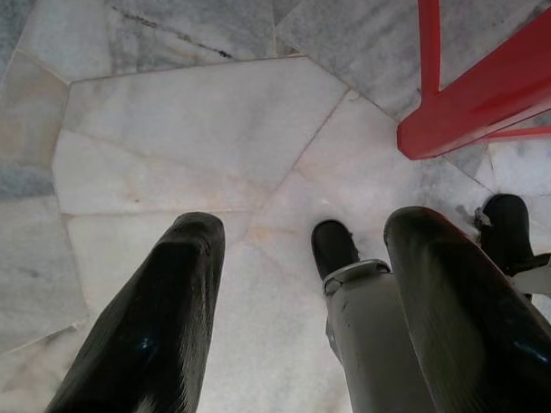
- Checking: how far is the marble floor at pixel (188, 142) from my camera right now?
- It's roughly 25.4 inches from the lens.
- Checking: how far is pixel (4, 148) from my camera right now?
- It's roughly 26.4 inches from the lens.
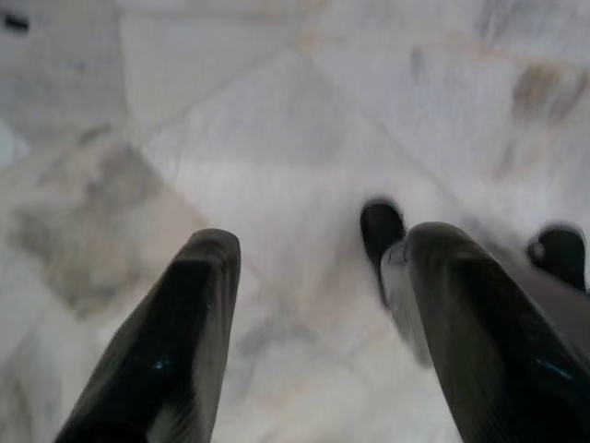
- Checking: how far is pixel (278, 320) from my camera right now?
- It's roughly 25.5 inches from the lens.
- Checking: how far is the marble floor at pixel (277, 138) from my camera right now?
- It's roughly 25.0 inches from the lens.
